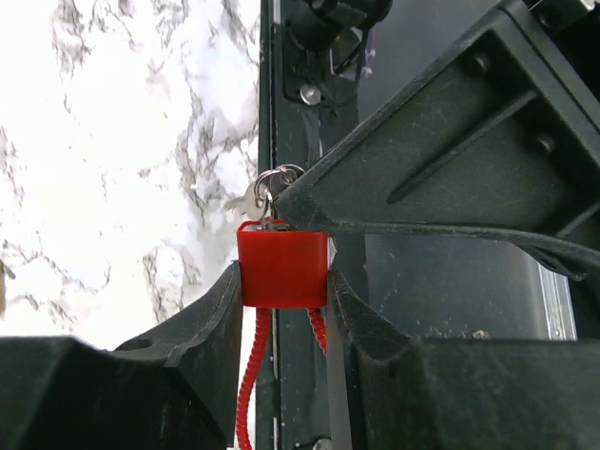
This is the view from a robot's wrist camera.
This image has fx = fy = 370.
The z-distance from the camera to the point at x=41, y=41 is 363 millimetres.
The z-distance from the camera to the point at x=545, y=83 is 91 millimetres.
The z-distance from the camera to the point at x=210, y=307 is 100 millimetres.
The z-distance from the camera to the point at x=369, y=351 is 68 millimetres.
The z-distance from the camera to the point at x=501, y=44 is 91 millimetres.
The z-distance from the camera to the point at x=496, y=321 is 579 millimetres.
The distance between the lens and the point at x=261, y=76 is 471 millimetres.
